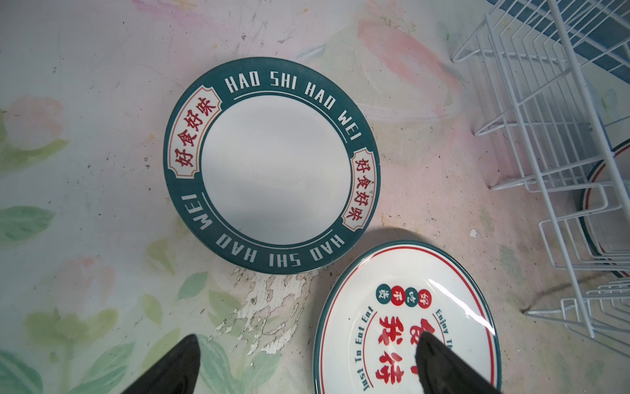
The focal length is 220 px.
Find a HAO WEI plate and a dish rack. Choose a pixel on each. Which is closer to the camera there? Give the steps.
HAO WEI plate: at (272, 168), depth: about 20.4 cm
Dish rack: at (528, 37), depth: about 39.7 cm
Depths: 20.4 < 39.7
Closer to the camera: HAO WEI plate
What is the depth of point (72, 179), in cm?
18.1
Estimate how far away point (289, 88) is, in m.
0.209
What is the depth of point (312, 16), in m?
0.277
